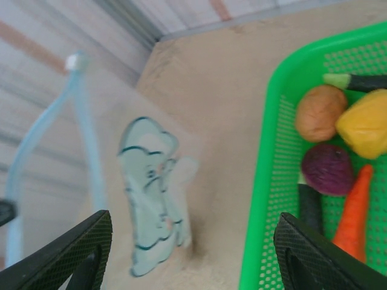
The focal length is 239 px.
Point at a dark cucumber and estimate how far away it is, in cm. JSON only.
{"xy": [312, 207], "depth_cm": 30.0}
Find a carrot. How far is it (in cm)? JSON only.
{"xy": [353, 211], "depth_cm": 27.1}
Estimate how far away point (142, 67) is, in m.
0.823
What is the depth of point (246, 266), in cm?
25.4
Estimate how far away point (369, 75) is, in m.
0.306
